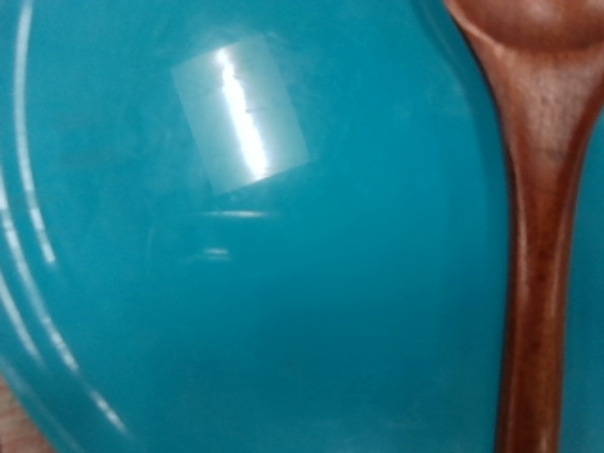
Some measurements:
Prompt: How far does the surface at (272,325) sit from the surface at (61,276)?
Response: 3.8 cm.

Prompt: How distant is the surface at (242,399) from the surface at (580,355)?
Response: 5.5 cm.

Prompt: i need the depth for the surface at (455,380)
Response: 9.3 cm.

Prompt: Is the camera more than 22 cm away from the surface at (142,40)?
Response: No.

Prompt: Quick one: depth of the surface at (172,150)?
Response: 9.8 cm.

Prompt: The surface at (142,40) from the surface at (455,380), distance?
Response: 7.6 cm.

